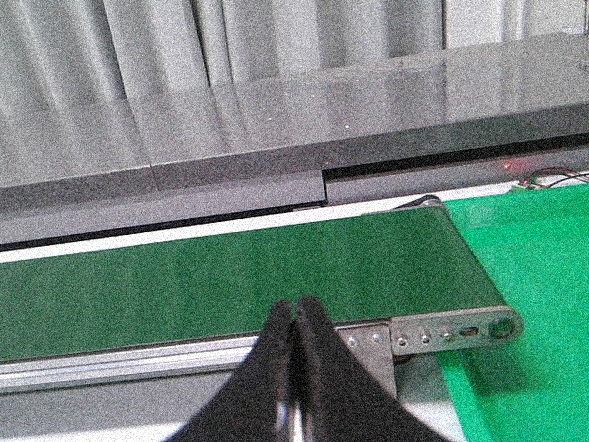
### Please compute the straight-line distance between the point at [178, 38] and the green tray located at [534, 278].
approx 970 mm

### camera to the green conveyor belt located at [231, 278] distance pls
Looks like 369 mm.

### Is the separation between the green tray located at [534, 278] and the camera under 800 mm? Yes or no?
yes

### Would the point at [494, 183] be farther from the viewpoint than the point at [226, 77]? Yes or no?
no

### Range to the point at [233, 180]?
Close to 604 mm.

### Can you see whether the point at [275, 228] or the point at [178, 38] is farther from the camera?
The point at [178, 38].

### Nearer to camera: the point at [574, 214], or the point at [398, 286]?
The point at [398, 286] is the nearer one.

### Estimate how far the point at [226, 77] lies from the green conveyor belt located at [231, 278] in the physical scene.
Straight line: 879 mm.

